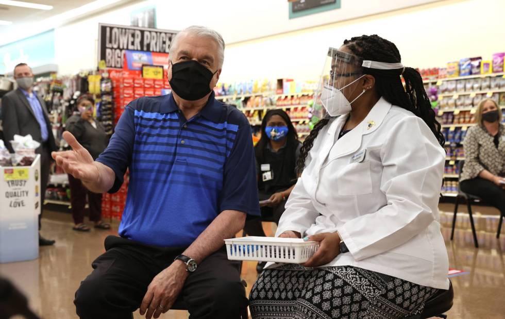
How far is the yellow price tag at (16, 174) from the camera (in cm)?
457.4
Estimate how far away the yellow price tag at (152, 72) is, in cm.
723.4
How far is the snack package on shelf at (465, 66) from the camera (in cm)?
844.5
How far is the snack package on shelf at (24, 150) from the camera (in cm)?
464.5
